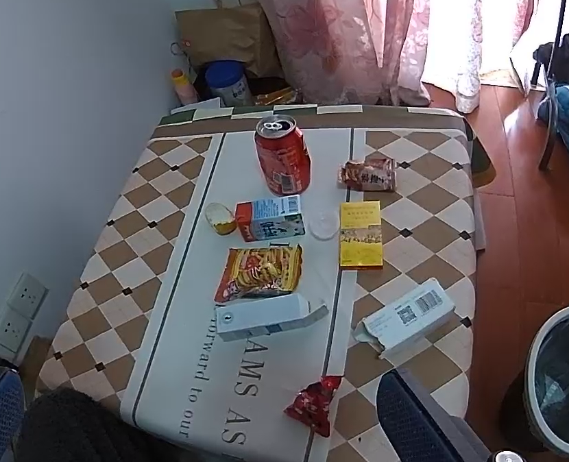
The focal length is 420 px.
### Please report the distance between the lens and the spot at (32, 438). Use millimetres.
That's 377 mm.

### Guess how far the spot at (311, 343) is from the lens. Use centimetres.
The depth is 48.9 cm.

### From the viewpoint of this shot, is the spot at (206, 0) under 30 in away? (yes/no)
No

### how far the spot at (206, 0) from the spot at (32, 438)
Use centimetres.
Around 135.7 cm.

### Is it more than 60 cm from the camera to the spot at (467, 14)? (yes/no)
Yes

